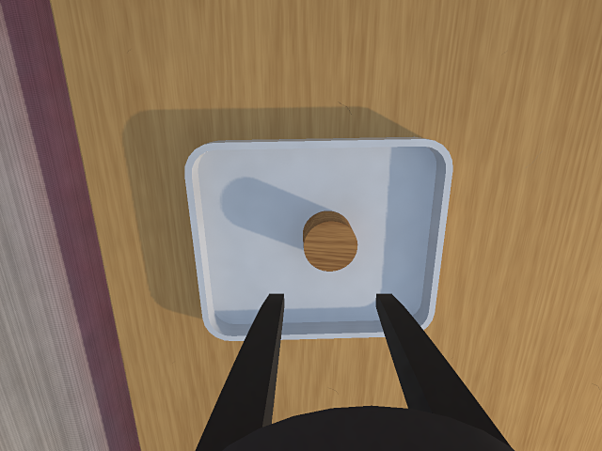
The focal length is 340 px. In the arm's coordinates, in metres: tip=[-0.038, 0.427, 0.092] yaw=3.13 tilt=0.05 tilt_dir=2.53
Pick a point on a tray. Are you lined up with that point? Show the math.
Tray: at (273, 214)
Where the gripper would land: (318, 240)
Offset right in the picture ~ -0.032 m
Offset up in the picture ~ 0.012 m
Picture right, in the arm's axes = (cos(yaw), sin(yaw)) = (cos(3.13), sin(3.13)) = (-1.000, 0.012)
Picture up, in the arm's axes = (-sin(yaw), cos(yaw)) = (-0.012, -1.000)
Move = offset right * picture right + offset up * picture up = -0.032 * (-1.000, 0.012) + 0.012 * (-0.012, -1.000) = (0.032, -0.012) m
Goal = tip + move = (-0.038, 0.427) + (0.032, -0.012) = (-0.006, 0.415) m
Length of the move = sqrt(0.032**2 + (-0.012)**2) = 0.034 m
Lined up (within 0.02 m)? 0.034 >= 0.02, so no
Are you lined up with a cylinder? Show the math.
Cylinder: at (329, 241)
Where the gripper would land: (318, 240)
Offset right in the picture ~ 0.008 m
Offset up in the picture ~ -0.001 m
Picture right, in the arm's axes = (cos(yaw), sin(yaw)) = (cos(3.13), sin(3.13)) = (-1.000, 0.012)
Picture up, in the arm's axes = (-sin(yaw), cos(yaw)) = (-0.012, -1.000)
Move = offset right * picture right + offset up * picture up = 0.008 * (-1.000, 0.012) + (-0.001) * (-0.012, -1.000) = (-0.008, 0.001) m
Goal = tip + move = (-0.038, 0.427) + (-0.008, 0.001) = (-0.046, 0.428) m
Length of the move = sqrt((-0.008)**2 + 0.001**2) = 0.008 m
Lined up (within 0.02 m)? 0.008 < 0.02, so yes
